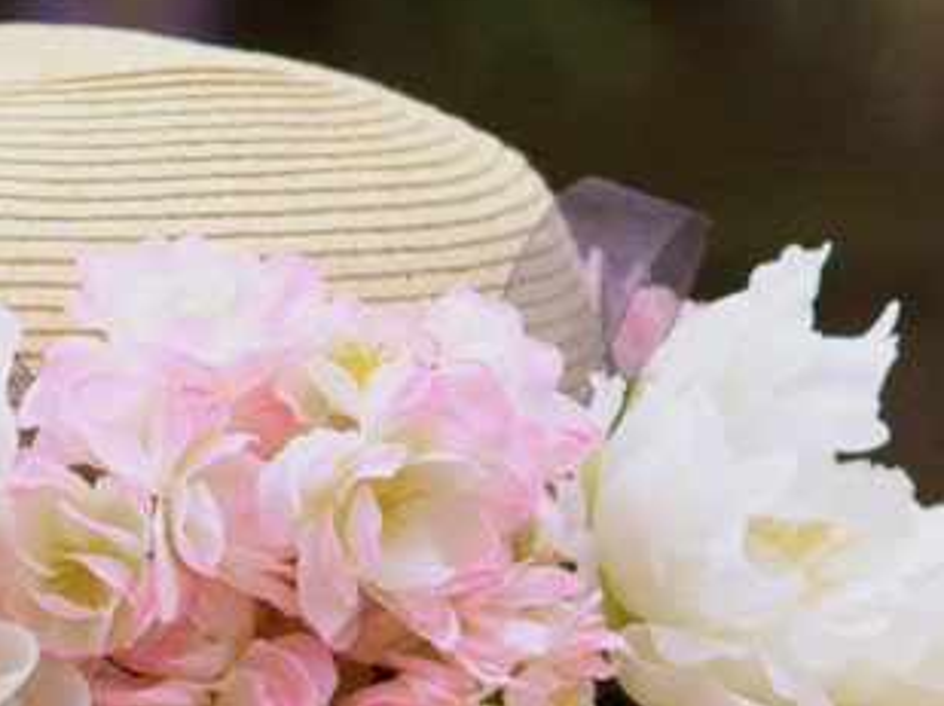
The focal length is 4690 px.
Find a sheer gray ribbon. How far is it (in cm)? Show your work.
Position in the image: (606, 270)
Edges: (539, 331), (682, 206)
Span in the image = √((682 - 539)² + (331 - 206)²) = 190 px
Physical span ≈ 3.8 cm
Distance from the camera = focal length × physical span / span in the image = 4690 × 3.8 / 190 = 93.8 cm
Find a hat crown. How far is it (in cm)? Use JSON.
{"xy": [129, 163], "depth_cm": 90.0}
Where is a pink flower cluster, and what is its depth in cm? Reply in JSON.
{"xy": [300, 551], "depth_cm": 82.3}
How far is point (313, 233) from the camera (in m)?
0.894
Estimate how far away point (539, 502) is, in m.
0.841
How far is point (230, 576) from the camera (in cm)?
83.1
